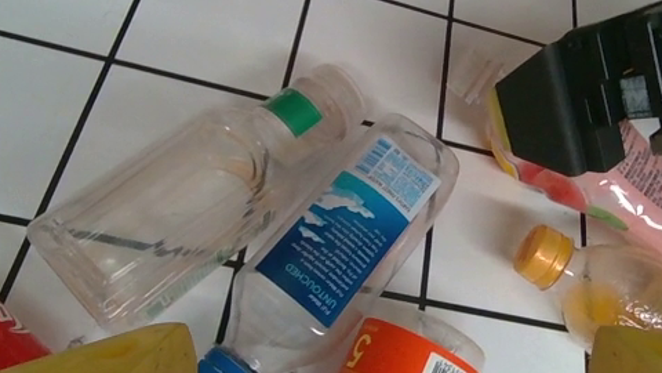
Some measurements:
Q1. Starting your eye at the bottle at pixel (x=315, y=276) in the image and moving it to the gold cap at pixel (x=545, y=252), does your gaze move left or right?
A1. right

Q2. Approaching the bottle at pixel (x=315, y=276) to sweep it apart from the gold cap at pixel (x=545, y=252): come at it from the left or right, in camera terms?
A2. right

